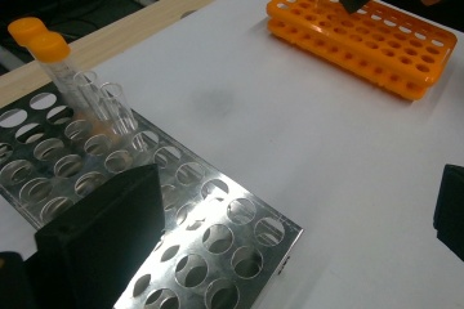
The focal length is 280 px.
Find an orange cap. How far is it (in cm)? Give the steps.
Position in the image: (48, 46)
Endpoints: (38, 59), (61, 36)
Span in the image = sqrt((61 - 38)^2 + (59 - 36)^2) = 33 px
Real span: about 2.2 cm
Depth = focal length * real span / span in the image = 280 * 2.2 / 33 = 18.7 cm
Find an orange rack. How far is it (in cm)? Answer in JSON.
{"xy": [378, 41], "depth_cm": 35.6}
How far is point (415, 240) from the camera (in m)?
0.265
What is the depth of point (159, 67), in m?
0.365
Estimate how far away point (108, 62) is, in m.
0.362
